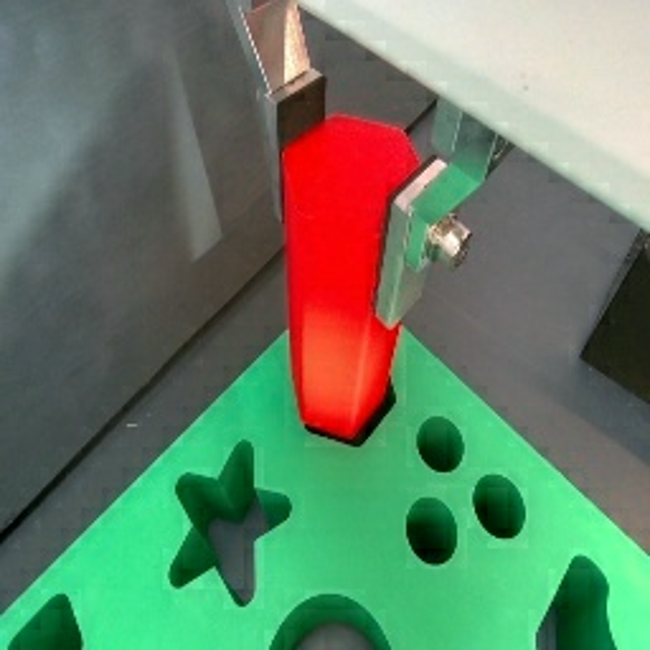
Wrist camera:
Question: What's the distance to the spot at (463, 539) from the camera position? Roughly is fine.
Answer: 169 mm

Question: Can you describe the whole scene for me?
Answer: A gripper with metal jaws holds a tall red block with angled sides at a hole near the corner of a green board. The board has other cutouts, including a star shape and a group of three round holes. It rests on a dark grey surface, with a pale panel crossing the upper right.

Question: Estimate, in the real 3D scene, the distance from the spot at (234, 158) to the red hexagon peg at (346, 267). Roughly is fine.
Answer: 210 mm

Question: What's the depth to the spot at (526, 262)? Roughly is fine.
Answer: 307 mm

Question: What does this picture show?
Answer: It shows a gripper holding a red, many-sided block at a hole in a green shape-sorting board.

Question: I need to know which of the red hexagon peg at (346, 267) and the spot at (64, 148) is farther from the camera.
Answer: the spot at (64, 148)

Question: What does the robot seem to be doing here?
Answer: It seems to be fitting a block into a matching hole in a board, or pulling it out.

